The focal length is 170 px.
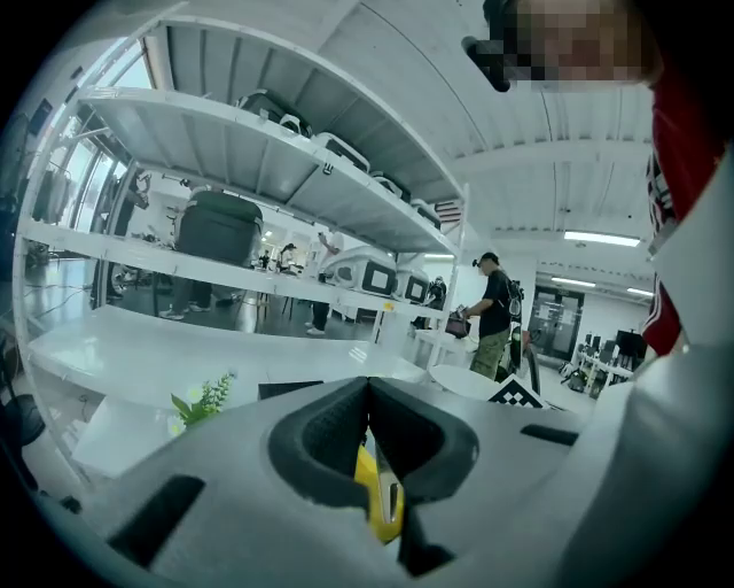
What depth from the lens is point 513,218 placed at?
2.45 metres

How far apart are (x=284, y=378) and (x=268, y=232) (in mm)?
5447

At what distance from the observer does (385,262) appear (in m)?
0.92

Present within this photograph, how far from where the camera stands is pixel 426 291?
3.842 ft

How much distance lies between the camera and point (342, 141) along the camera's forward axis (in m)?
0.61

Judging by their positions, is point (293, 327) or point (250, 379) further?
point (293, 327)

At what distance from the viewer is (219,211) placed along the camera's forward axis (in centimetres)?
44.9

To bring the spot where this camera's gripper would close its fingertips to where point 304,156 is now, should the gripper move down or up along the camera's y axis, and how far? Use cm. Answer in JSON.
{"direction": "up", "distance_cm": 46.7}

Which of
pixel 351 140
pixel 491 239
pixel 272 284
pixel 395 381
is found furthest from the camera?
pixel 491 239

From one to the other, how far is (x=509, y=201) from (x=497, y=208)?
302 mm

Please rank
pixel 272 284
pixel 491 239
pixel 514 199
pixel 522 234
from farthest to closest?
pixel 491 239 > pixel 522 234 > pixel 514 199 > pixel 272 284

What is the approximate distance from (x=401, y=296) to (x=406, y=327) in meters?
0.71

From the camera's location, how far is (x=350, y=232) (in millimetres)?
1234

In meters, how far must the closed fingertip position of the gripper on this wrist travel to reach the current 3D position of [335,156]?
0.61

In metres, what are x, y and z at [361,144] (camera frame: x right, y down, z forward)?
(-0.027, -0.852, 0.813)

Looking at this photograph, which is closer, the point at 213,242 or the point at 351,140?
the point at 213,242

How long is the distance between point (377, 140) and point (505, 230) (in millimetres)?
3583

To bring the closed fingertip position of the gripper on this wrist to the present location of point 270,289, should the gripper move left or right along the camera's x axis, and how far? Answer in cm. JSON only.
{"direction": "left", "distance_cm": 26.4}

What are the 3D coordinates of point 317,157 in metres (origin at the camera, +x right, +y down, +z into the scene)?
(-0.149, -0.406, 0.434)

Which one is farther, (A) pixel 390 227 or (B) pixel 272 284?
(A) pixel 390 227

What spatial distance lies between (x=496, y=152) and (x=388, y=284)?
2.08 metres

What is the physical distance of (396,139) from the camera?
28.60 inches

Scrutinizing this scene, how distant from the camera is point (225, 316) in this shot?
6.763 feet

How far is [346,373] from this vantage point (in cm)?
82.8

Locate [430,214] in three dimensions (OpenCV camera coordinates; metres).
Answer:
(0.420, -0.511, 1.035)

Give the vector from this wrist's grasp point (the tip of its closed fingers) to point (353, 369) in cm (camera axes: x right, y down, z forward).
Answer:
(-7.7, 37.1, 78.8)

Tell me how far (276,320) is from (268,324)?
0.782 ft
